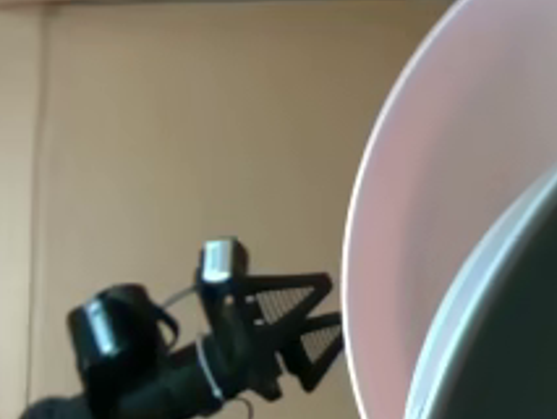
<question>Could you estimate how far the pink bowl at (445, 184) is from the camera?</question>
<answer>In camera coordinates, the pink bowl at (445, 184) has a depth of 0.7 ft.</answer>
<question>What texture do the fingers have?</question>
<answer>Fine parallel ridges</answer>
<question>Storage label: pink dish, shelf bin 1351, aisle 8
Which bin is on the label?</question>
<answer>The label says bin 1351.</answer>
<question>distance from camera to pixel (356, 145)?</question>
<answer>The distance between the lens and pixel (356, 145) is 3.9 ft.</answer>
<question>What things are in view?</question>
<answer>Black robot arm with gripper, round pink object, dark curved shape, tan background</answer>
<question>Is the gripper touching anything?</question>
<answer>Its tip appears to meet the edge of a round pink object, but it isn't clear whether it is gripping it.</answer>
